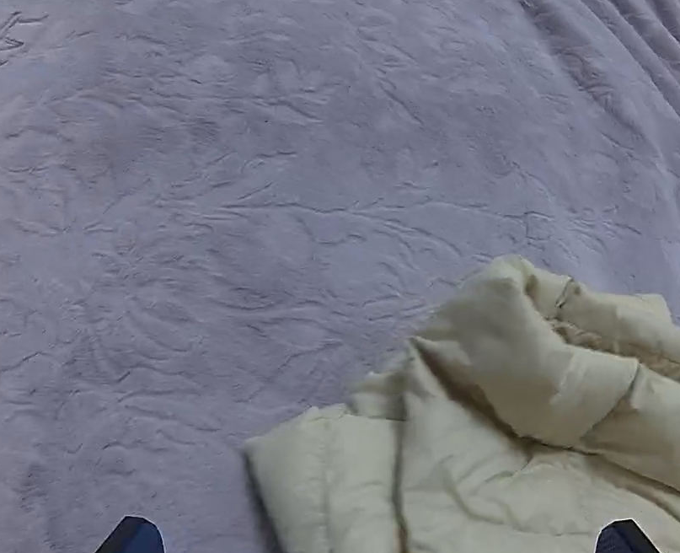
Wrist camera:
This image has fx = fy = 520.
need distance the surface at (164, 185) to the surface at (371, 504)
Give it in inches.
6.3 in

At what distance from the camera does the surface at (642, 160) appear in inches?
12.6 in

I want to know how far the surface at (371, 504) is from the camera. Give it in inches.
5.7 in

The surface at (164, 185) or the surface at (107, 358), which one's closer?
the surface at (107, 358)

